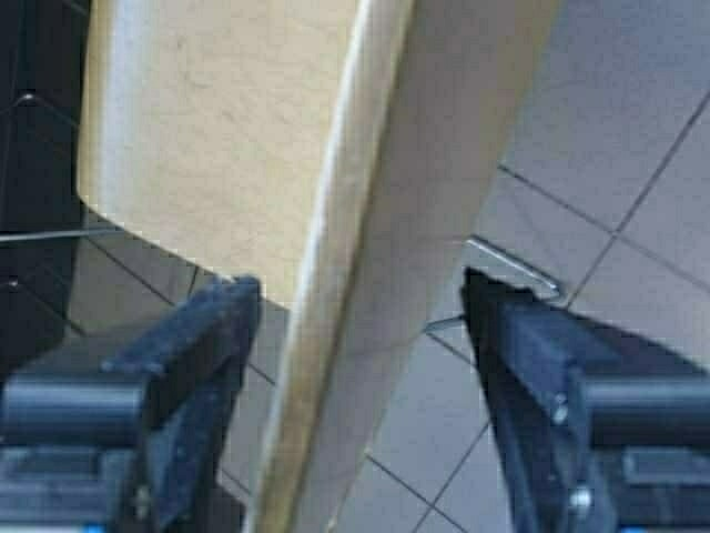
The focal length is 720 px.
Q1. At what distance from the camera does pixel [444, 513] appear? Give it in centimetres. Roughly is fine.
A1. 113 centimeters

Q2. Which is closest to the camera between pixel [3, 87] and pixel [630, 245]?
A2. pixel [630, 245]

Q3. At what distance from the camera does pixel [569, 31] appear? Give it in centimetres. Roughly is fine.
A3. 82 centimeters

